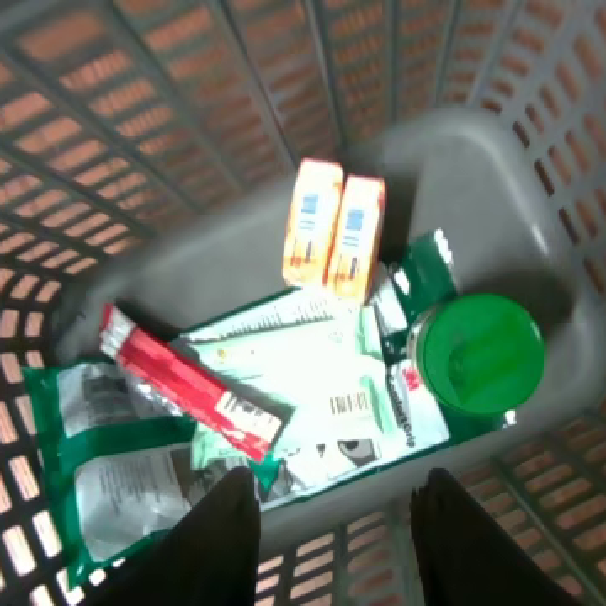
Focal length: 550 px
Which sits closer to the frame's right border: the green lid at column 480, row 350 or the barcode at column 352, row 403?
the green lid

Which side of the gripper, from the camera's view, would a correct description put the green lid at column 480, row 350 on, right or left?
right

